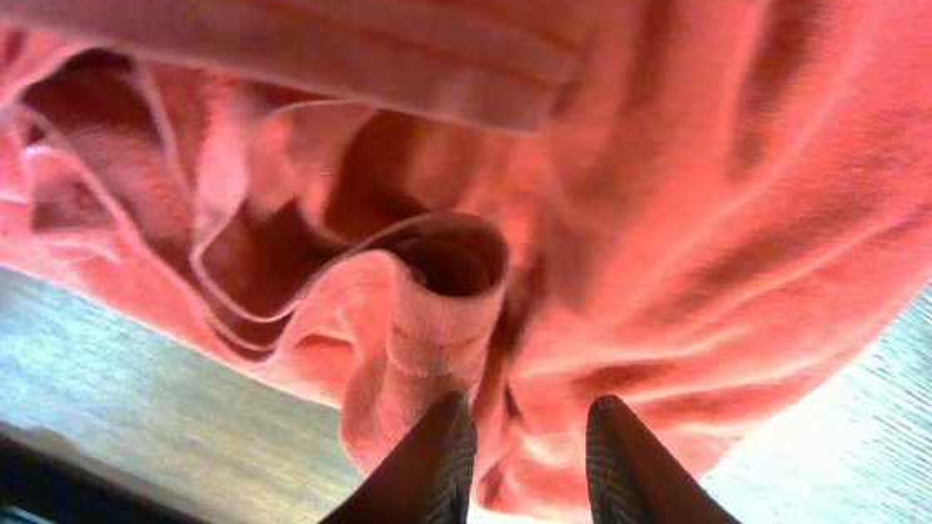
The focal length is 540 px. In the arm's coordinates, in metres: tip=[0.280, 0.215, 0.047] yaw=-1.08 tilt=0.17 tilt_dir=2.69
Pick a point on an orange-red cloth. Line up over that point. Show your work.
Orange-red cloth: pixel (723, 115)
Spot straight below the gripper: (544, 321)
Error right in the image ≈ 0.030 m
Error up in the image ≈ 0.046 m
Image right, in the arm's axes = (cos(yaw), sin(yaw)) = (cos(-1.08), sin(-1.08)) = (0.471, -0.882)
Image up, in the arm's axes = (-sin(yaw), cos(yaw)) = (0.882, 0.471)
Move = error right × image right + error up × image up = 0.030 × (0.471, -0.882) + 0.046 × (0.882, 0.471) = (0.055, -0.005) m
Target = tip + move = (0.280, 0.215) + (0.055, -0.005) = (0.335, 0.210) m
Length of the move = √(0.055² + (-0.005)²) = 0.055 m
Lined up before the move (within 0.02 m)? 0.055 ≥ 0.02, so no
